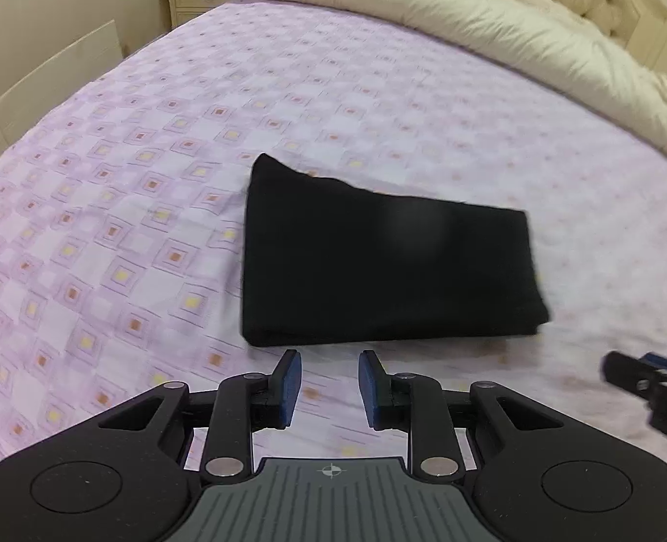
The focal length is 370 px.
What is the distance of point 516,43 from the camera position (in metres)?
0.695

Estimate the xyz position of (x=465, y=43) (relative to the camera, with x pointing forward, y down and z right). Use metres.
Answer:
(0.751, -0.581, 0.337)

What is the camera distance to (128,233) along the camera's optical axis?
0.328m

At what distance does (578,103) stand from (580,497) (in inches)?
39.96

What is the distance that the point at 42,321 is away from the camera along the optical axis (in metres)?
0.264

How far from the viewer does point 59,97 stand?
1014 millimetres

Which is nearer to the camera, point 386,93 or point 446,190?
point 446,190

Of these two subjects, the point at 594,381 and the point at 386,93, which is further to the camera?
the point at 386,93

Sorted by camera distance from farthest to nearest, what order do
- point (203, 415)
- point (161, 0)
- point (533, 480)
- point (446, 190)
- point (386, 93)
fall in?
point (161, 0), point (386, 93), point (446, 190), point (203, 415), point (533, 480)

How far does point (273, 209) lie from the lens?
0.344 metres

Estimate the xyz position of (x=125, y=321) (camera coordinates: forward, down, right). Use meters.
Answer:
(0.279, 0.043, -0.181)

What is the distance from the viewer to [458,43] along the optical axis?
0.758 meters

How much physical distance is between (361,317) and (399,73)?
0.511 m

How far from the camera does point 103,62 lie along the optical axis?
1.151 metres

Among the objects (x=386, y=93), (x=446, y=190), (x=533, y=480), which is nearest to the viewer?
(x=533, y=480)

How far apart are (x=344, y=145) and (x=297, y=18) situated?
22.20 inches

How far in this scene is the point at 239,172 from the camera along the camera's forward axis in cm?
39.0

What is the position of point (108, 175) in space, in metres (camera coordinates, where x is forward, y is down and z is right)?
(0.372, -0.119, -0.273)

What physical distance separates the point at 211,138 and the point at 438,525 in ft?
1.523

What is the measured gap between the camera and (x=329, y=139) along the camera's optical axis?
1.445 feet

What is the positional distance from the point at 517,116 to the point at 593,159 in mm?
180

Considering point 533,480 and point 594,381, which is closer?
point 533,480

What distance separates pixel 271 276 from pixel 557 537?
286 millimetres
